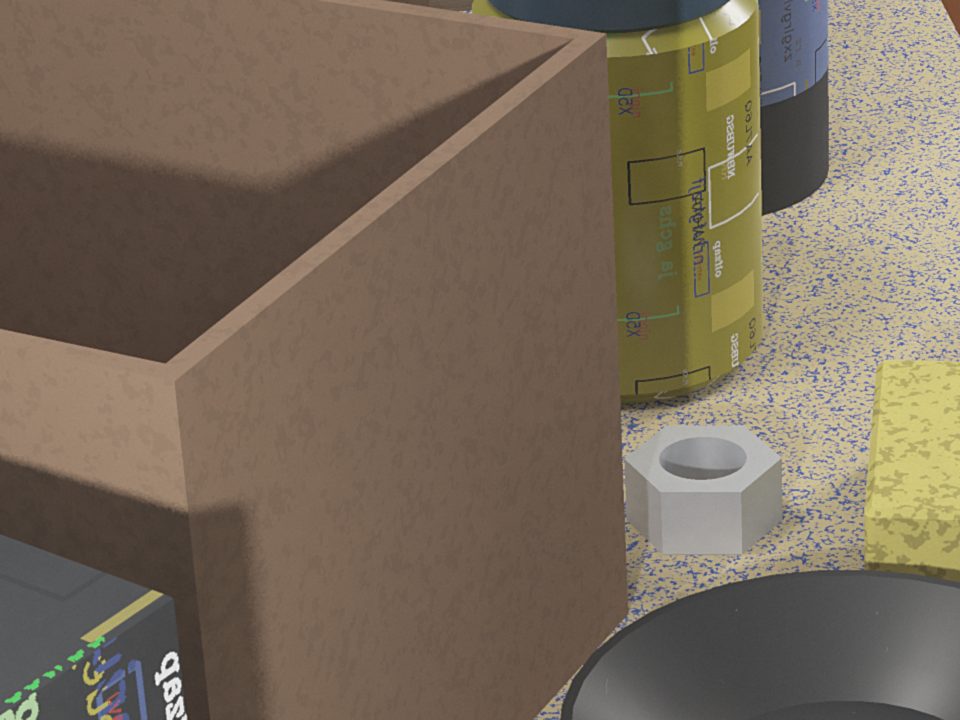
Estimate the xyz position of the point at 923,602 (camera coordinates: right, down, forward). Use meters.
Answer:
(0.115, 0.063, 0.887)

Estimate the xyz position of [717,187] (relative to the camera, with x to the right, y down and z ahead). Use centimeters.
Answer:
(7.0, -5.1, 100.9)

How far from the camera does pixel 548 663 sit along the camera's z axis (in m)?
0.888

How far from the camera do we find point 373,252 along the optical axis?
76.3cm

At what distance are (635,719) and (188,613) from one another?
17.2cm

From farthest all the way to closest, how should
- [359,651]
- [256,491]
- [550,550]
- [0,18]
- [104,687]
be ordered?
1. [0,18]
2. [550,550]
3. [359,651]
4. [256,491]
5. [104,687]

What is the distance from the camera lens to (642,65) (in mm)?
980

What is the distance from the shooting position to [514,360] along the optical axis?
83.8 centimetres

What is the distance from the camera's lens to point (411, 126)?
0.885 meters

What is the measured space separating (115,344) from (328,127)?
0.111 meters

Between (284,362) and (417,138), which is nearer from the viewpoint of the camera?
(284,362)

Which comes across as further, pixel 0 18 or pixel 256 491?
pixel 0 18

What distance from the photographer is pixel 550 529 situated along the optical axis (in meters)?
0.875

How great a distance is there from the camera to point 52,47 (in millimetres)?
932

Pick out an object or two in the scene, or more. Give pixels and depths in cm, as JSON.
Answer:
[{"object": "nut", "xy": [703, 489], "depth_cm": 94.7}]

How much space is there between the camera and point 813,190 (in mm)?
1163

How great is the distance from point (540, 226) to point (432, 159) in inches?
2.23

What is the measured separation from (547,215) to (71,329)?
0.627 ft
